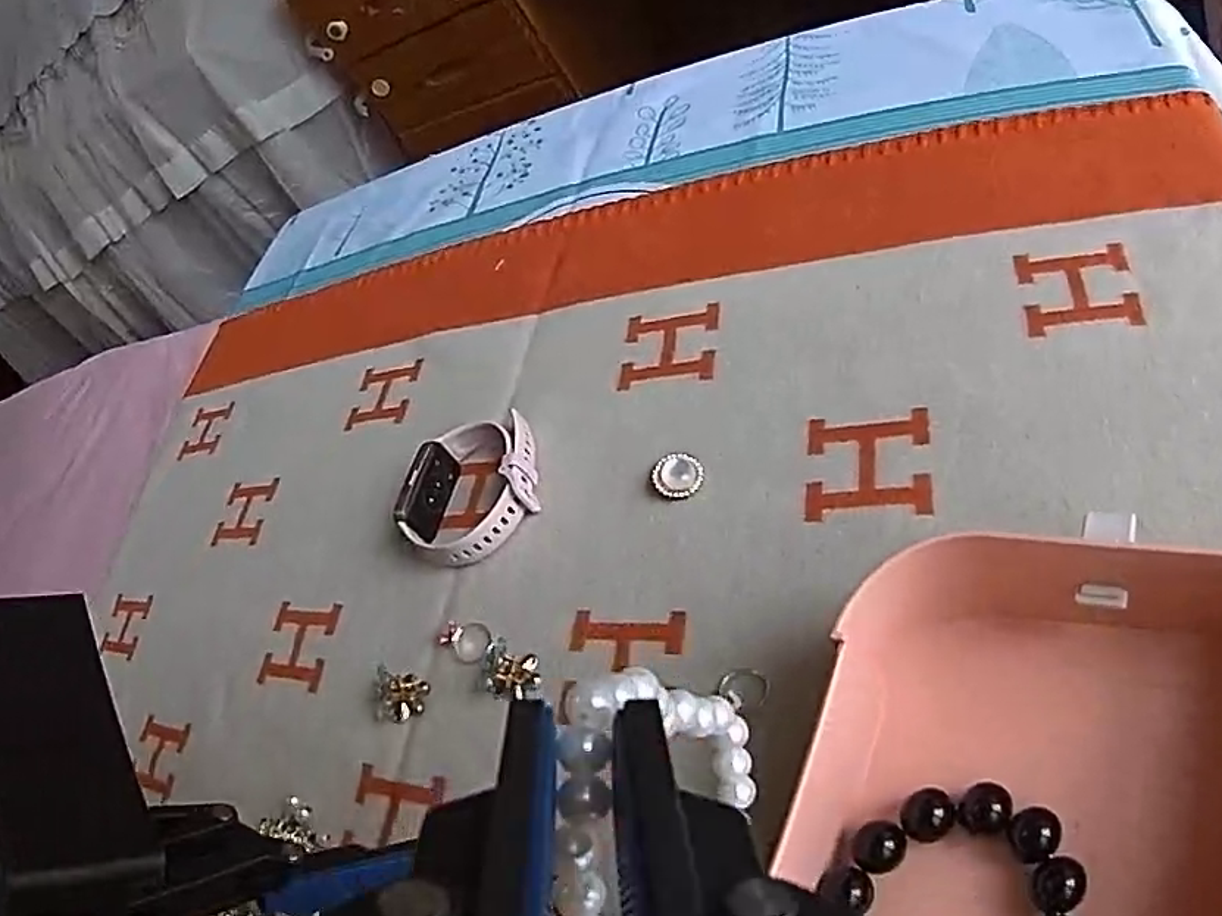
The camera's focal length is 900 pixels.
Width-wise, the pink watch @ 506,443 comes in at three inches.
In camera coordinates, the peach jewelry box @ 1152,696 has a depth of eight inches.
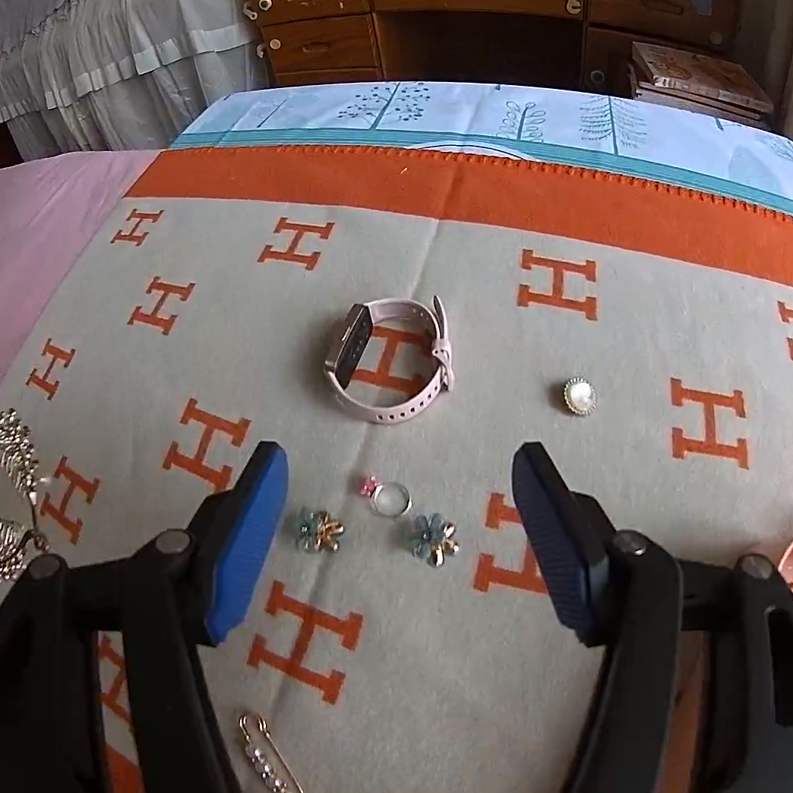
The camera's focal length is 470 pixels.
In camera coordinates, the pink-strapped smartwatch @ 349,345 has a depth of nine inches.
